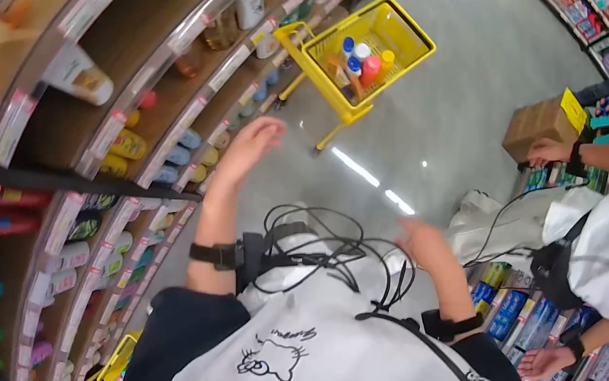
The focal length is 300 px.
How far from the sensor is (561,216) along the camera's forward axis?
0.485 metres

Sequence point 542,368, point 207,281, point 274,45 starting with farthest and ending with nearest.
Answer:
point 274,45 > point 542,368 > point 207,281

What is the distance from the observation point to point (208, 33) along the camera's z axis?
2.056 ft

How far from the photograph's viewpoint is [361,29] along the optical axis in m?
0.988

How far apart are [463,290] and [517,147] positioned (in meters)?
1.344

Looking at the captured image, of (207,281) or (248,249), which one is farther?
(248,249)

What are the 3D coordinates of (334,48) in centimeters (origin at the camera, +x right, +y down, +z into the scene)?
(9.9, -50.3, 97.5)

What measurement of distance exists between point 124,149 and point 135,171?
11.7 cm

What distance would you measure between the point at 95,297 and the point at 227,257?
98.6 cm

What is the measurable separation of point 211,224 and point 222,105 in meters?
0.682

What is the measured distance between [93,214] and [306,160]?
3.178 feet

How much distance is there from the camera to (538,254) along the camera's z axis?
1.834 ft

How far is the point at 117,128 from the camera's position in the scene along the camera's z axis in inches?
17.96

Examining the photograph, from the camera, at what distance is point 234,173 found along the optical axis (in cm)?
38.4

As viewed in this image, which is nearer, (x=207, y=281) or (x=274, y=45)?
(x=207, y=281)

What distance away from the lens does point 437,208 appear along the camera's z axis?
4.850 feet

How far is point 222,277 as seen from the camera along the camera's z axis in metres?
0.371

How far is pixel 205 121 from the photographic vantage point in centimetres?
94.5

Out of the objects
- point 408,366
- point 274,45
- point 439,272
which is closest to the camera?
point 408,366

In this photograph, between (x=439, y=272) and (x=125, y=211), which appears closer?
(x=439, y=272)

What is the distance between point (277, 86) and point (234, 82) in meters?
0.382

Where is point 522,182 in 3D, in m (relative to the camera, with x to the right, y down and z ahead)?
(1.321, -0.031, 1.468)

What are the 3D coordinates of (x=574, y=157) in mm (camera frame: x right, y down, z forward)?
(684, -73, 526)
